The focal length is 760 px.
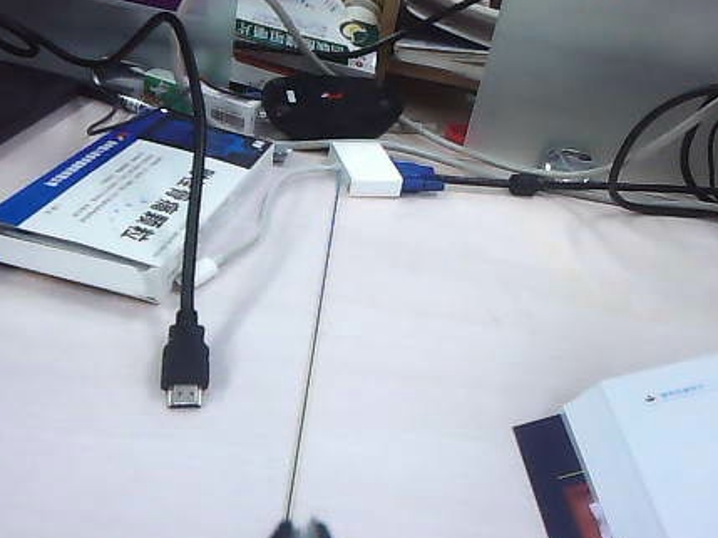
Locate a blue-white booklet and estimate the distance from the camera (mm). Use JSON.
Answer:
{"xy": [126, 200], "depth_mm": 429}

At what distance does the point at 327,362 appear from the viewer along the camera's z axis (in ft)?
1.231

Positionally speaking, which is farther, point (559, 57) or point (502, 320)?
point (559, 57)

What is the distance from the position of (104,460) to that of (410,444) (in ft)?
0.416

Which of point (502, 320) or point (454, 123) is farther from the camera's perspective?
point (454, 123)

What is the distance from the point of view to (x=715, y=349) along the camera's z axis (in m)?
0.452

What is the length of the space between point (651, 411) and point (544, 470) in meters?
0.053

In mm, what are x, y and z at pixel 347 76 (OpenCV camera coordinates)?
(-10, -160, 625)

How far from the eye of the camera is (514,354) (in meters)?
0.410

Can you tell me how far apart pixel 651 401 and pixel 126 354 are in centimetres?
23.8

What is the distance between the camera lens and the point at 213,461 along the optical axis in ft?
1.019

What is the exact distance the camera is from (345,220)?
0.503 meters

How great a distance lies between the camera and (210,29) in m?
0.581

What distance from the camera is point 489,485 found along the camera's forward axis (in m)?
0.326

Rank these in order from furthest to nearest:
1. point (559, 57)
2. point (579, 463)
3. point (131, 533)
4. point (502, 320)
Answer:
point (559, 57)
point (502, 320)
point (579, 463)
point (131, 533)

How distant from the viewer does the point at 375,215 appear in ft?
1.700

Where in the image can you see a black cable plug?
(183, 377)

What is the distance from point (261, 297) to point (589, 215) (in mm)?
293

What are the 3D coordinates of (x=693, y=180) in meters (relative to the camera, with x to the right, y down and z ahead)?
(0.275, -0.073, 0.619)
